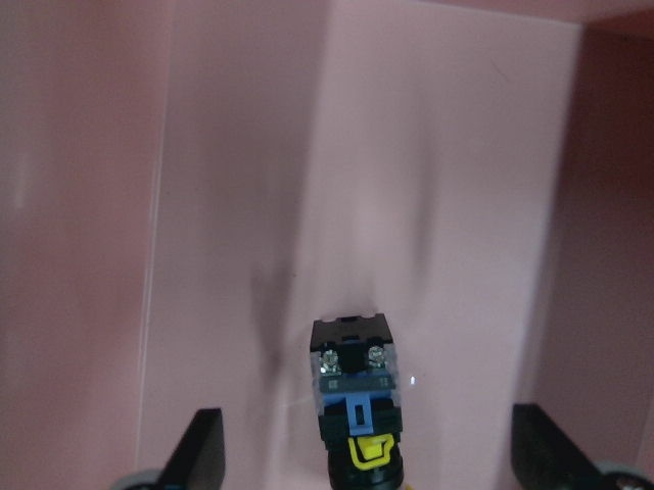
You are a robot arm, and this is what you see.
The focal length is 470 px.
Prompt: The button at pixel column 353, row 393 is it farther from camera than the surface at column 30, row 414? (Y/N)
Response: Y

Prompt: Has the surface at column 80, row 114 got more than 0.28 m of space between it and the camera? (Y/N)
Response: N

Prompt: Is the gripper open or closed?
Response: The gripper is open, with its two fingers spread apart.

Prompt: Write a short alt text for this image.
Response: Wrist-camera view of a black, blue and yellow electrical part in a pink bin.

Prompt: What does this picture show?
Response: A small black electrical component with blue and yellow parts and metal screws lies in a pinkish bin, with two dark gripper fingers at the bottom edge of the view.

